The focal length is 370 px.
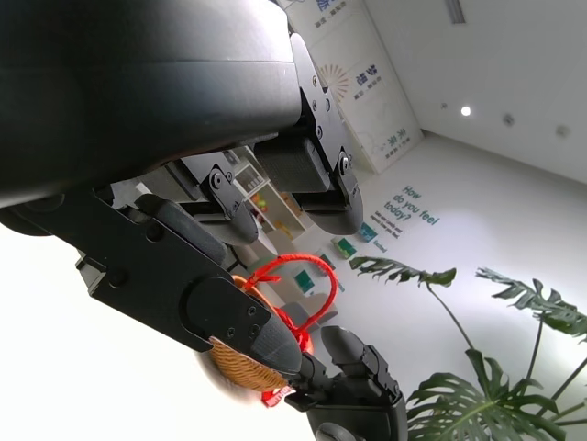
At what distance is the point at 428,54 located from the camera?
9.893 ft

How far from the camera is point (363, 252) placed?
3.47m

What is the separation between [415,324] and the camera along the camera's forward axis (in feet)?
8.82

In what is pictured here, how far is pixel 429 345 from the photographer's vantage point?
2529mm

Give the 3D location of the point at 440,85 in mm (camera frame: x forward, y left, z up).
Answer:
(3180, -1251, 1185)

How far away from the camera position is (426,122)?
149.64 inches

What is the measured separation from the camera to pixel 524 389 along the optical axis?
138.5 centimetres

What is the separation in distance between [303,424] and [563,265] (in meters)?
2.42

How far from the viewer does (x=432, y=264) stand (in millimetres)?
2945

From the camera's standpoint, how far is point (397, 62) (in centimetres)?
348.0

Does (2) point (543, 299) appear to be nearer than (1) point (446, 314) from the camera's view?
Yes

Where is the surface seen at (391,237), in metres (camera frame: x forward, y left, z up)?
(3.384, -0.861, -0.157)

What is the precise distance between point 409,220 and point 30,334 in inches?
131.29

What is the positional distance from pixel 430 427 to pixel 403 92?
323.1cm

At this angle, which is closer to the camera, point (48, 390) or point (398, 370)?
point (48, 390)

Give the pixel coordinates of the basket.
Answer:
(246,365)

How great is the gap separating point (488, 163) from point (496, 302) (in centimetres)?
135.6
